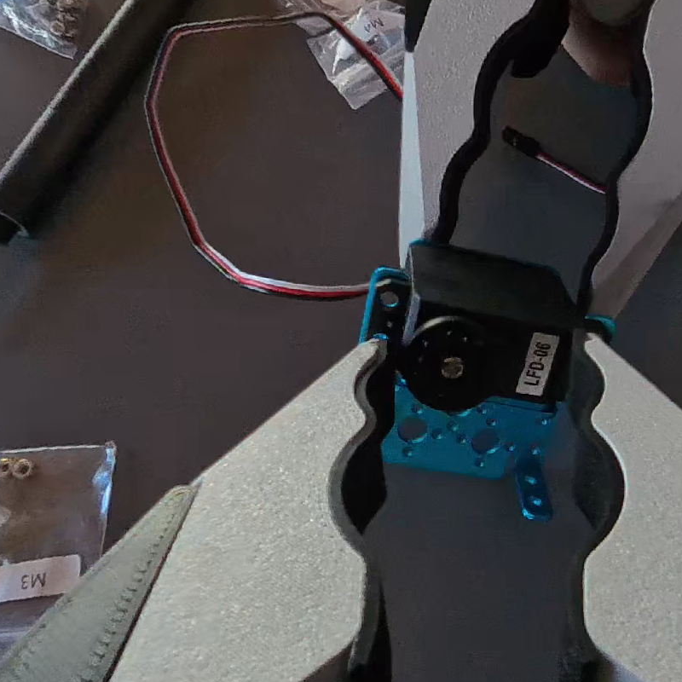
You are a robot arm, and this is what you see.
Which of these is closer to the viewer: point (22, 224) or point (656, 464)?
point (656, 464)
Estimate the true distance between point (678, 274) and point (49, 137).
~21 centimetres
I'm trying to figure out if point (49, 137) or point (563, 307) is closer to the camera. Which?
point (563, 307)
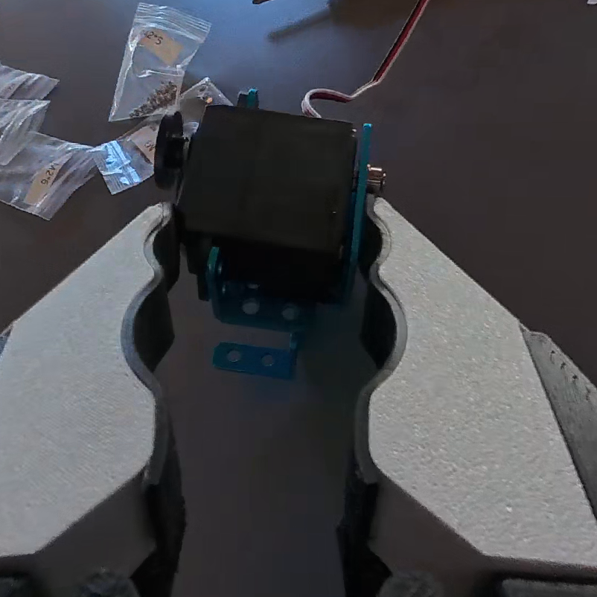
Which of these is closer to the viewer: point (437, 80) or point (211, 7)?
point (437, 80)
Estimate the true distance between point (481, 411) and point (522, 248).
~11 centimetres
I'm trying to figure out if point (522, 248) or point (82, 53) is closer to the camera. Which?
point (522, 248)
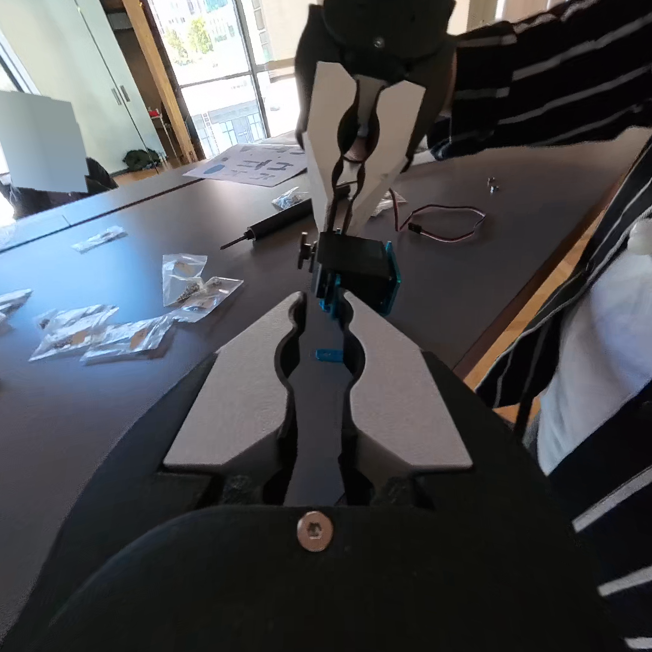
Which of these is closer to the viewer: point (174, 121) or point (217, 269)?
point (217, 269)
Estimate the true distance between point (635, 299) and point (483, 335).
~8 centimetres
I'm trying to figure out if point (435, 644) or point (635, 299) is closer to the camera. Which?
point (435, 644)
